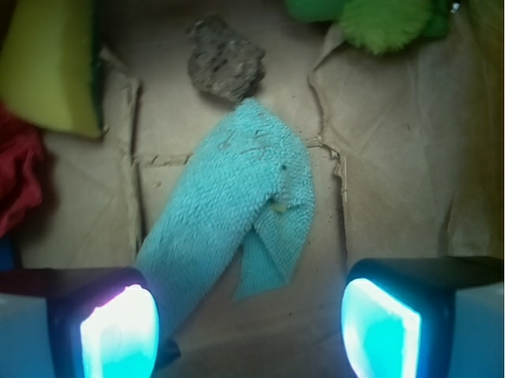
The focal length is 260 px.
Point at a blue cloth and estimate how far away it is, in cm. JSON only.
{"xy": [242, 193], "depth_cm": 10.5}
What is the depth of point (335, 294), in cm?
13.6
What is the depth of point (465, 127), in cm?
12.3
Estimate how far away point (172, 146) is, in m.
0.132
